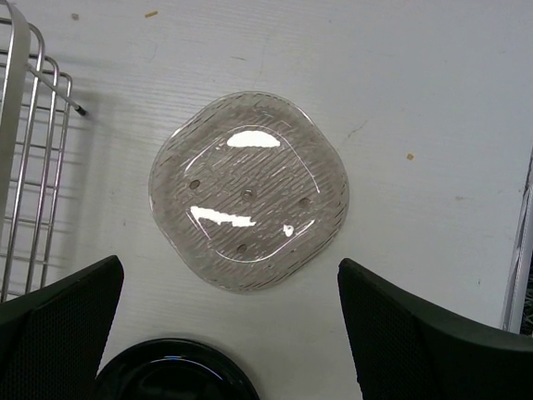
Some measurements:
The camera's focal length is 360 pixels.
[request] Does the extended centerline of the gripper come within 2 in of the translucent speckled plate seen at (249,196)?
A: Yes B: No
[reply] B
[request] How far must the fingertips go to be at the dish rack seen at (10,101)?
A: 2.8 in B: 1.3 in C: 6.2 in D: 0.6 in
[reply] C
[request] Question for the scene: gripper goes 2.1 in ahead in its facing direction — is the translucent speckled plate still beyond it?
A: No B: Yes
[reply] B
